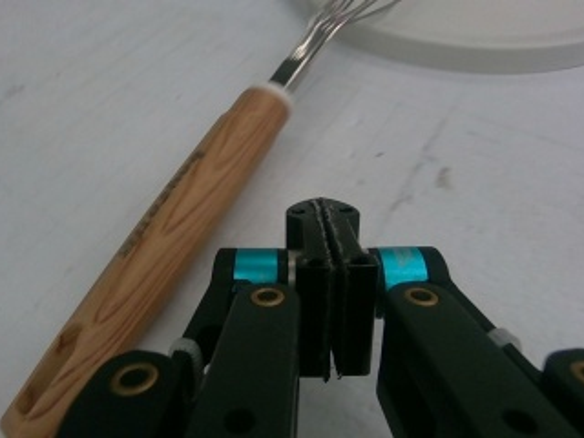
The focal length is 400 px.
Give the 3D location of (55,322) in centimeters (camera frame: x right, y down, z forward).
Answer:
(-7.1, 3.1, 11.6)

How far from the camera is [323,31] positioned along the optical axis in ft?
0.654

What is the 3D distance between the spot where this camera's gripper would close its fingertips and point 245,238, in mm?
28

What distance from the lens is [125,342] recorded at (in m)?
0.109

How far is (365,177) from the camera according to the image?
0.480ft

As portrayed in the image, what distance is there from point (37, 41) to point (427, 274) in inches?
9.46

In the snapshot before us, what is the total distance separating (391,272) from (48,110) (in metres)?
0.173

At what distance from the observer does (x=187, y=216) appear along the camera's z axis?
0.397 ft

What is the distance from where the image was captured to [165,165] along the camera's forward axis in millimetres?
153

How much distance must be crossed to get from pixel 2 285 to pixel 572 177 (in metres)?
0.197

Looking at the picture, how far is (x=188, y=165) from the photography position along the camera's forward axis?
130mm

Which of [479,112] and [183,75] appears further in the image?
[183,75]

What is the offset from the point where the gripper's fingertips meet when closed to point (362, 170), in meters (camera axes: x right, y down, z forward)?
(0.021, -0.024, 0.036)

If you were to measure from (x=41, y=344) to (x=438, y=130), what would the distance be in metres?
0.158

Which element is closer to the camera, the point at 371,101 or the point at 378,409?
the point at 378,409

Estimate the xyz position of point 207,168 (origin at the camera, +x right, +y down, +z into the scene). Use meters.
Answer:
(-0.028, -0.016, 0.128)

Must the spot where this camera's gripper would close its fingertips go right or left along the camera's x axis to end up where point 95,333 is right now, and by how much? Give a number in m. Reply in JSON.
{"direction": "left", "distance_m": 0.058}

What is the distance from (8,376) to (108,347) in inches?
1.22

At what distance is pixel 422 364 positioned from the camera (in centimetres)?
5.8

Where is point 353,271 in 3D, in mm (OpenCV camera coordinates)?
(11, 10, 75)

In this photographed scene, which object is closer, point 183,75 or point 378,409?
point 378,409

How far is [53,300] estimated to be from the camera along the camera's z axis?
0.121 meters

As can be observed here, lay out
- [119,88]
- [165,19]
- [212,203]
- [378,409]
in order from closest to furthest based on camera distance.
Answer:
[378,409] → [212,203] → [119,88] → [165,19]

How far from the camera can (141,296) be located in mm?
111

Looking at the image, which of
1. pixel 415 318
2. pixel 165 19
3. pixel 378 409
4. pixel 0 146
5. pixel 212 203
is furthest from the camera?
pixel 165 19

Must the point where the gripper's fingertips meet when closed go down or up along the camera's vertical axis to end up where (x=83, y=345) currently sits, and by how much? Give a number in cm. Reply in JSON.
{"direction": "down", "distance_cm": 2.8}

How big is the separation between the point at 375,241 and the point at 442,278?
51 mm
